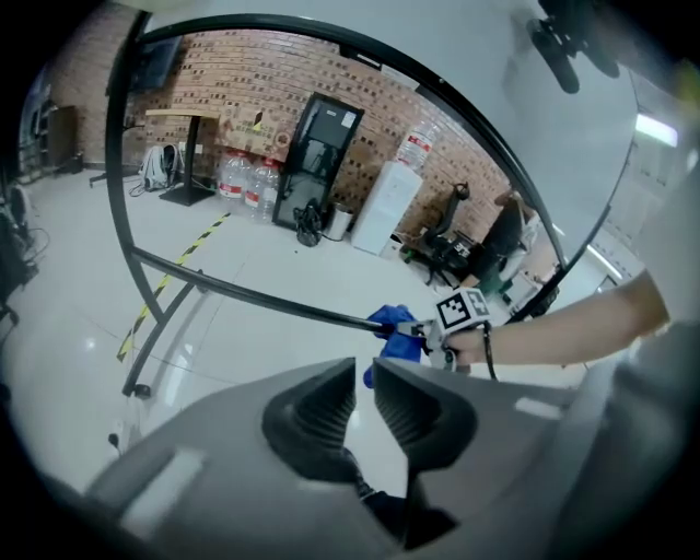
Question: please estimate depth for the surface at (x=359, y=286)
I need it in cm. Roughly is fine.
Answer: 113 cm

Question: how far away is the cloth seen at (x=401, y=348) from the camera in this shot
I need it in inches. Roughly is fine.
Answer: 13 in

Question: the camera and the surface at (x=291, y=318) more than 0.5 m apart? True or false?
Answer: true

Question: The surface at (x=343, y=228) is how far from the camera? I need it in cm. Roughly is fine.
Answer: 143 cm

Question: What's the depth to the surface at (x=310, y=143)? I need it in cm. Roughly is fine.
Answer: 91 cm

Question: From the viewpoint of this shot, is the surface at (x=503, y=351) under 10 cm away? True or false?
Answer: false

